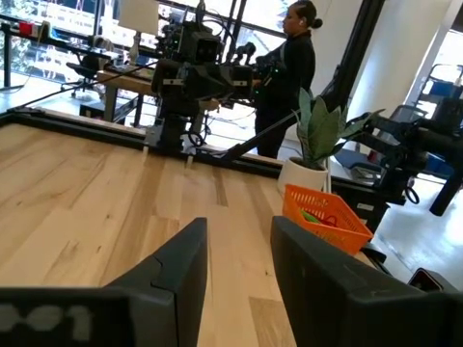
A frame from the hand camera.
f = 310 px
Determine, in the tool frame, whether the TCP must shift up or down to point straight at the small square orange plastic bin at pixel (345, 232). To aim directly at the small square orange plastic bin at pixel (345, 232), the end effector must shift, in its own frame, down.
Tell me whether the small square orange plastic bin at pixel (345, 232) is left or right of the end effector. The small square orange plastic bin at pixel (345, 232)? right.
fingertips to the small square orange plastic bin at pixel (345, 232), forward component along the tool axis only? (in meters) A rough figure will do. Around 0.31 m to go.
